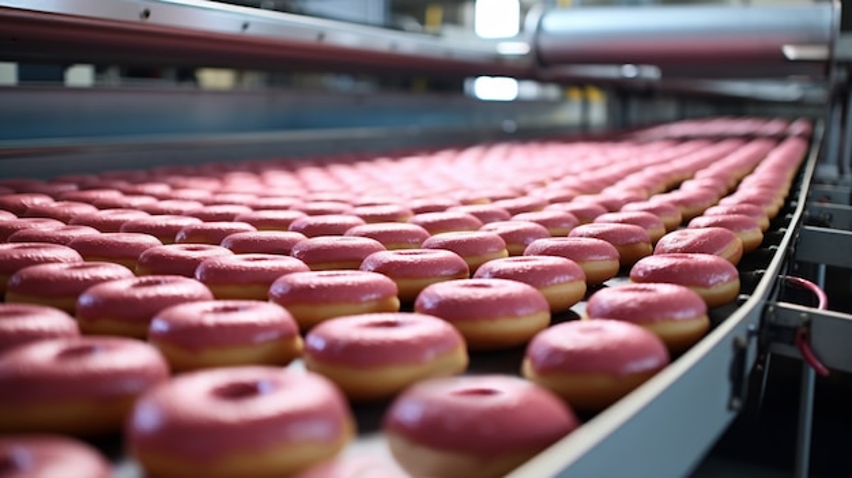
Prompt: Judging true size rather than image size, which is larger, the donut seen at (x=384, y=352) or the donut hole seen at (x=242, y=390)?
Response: The donut

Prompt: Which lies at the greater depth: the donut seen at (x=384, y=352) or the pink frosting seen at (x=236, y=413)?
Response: The donut

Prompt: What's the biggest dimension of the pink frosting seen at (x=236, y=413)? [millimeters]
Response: 95 millimeters

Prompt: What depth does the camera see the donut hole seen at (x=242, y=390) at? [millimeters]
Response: 558 millimeters

